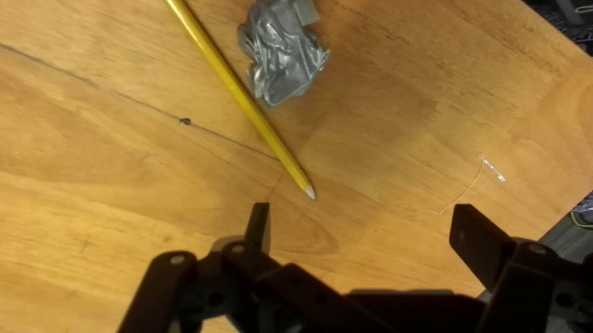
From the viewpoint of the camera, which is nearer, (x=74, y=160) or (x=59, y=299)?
(x=74, y=160)

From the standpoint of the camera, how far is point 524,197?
0.856 feet

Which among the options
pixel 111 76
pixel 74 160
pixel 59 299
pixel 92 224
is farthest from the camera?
pixel 59 299

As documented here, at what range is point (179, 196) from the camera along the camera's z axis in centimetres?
22.1

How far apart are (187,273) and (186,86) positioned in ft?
0.389

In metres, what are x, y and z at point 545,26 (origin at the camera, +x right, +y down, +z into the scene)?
(0.141, -0.081, 0.194)

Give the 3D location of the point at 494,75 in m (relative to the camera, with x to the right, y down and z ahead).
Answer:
(0.119, -0.057, 0.206)

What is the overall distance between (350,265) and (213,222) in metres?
0.116

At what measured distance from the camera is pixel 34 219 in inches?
8.50

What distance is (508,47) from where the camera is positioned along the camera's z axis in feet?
0.648

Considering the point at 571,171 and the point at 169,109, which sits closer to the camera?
the point at 169,109

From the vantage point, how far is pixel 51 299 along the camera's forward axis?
252 mm

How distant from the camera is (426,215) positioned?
25.8 centimetres

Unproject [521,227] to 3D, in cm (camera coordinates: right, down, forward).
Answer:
(18.3, 4.8, 27.8)

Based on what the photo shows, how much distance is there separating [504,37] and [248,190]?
0.178 meters

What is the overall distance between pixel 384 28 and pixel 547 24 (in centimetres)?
9.6

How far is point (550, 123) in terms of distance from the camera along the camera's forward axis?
229mm

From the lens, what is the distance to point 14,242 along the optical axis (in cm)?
22.3

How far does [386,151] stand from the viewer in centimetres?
22.5

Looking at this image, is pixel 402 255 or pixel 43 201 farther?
pixel 402 255

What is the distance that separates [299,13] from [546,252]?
13.5 centimetres

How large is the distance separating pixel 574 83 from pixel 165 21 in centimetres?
24.6

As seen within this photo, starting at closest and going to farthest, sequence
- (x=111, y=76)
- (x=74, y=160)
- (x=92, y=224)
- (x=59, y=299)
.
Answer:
1. (x=111, y=76)
2. (x=74, y=160)
3. (x=92, y=224)
4. (x=59, y=299)
